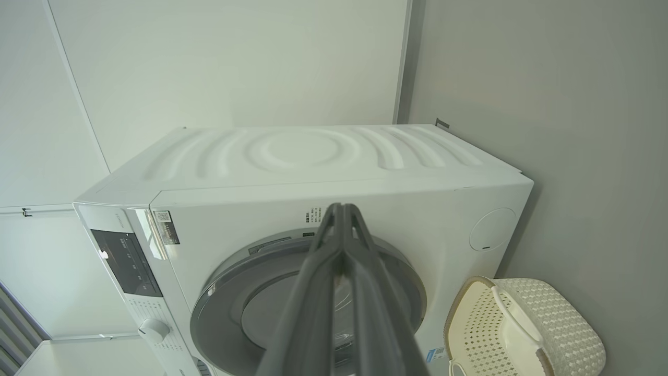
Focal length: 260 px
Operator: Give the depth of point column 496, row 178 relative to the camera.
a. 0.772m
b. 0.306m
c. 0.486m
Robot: c.
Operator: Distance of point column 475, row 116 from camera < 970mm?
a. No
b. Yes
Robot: b.
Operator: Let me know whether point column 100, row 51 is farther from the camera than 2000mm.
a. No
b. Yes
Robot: a.
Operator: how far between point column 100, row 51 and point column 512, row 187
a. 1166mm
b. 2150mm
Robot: a.
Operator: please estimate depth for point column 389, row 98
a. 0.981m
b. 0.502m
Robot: a.
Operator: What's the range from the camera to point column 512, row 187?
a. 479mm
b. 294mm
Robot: a.
